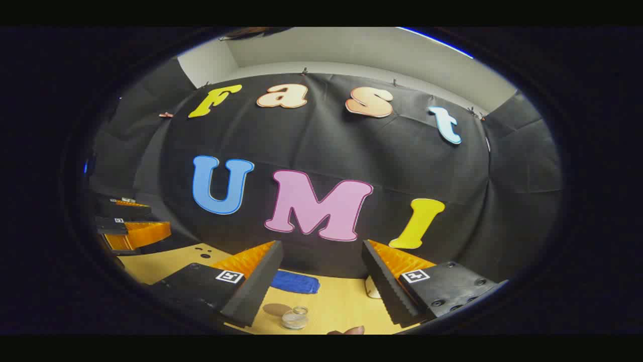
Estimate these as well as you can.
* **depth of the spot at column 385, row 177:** 524 mm.
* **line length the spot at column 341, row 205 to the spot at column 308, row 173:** 176 mm.
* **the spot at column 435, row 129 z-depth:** 454 mm.
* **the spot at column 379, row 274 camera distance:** 88 mm.
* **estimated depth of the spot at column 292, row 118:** 512 mm.
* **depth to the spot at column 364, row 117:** 495 mm.
